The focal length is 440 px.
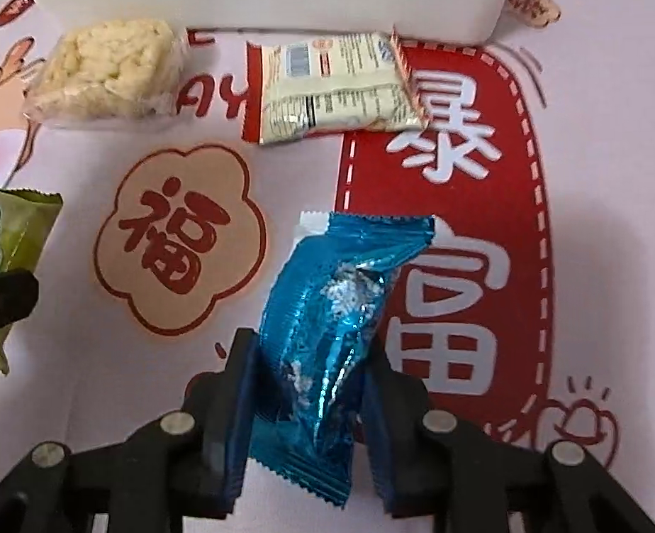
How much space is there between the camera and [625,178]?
0.602ft

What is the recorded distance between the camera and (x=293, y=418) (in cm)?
10.4

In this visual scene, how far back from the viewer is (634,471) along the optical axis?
0.134 m

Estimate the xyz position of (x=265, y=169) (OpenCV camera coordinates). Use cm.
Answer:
(-2.8, -4.4, 19.1)

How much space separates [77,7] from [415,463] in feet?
0.973

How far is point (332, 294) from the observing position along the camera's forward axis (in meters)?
0.103

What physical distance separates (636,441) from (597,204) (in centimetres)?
11.2

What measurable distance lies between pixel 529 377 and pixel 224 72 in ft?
0.694

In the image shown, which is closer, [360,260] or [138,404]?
[360,260]

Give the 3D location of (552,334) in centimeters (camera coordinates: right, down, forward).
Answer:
(9.2, 2.9, 15.9)

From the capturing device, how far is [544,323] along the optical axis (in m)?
0.160

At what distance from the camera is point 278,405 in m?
0.106

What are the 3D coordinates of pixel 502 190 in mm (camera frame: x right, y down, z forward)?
(80, -33, 183)

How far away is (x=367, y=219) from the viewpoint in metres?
0.107

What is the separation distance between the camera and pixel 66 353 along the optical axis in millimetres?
162

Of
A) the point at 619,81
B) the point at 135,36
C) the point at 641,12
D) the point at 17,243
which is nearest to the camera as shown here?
the point at 17,243

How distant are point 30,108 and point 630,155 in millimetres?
339

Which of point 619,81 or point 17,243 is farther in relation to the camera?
point 619,81

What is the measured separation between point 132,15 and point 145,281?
171 mm

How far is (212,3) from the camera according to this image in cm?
20.4

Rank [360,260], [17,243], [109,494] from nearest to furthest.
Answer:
[109,494]
[360,260]
[17,243]

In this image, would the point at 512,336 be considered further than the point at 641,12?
No

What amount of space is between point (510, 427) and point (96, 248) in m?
0.191
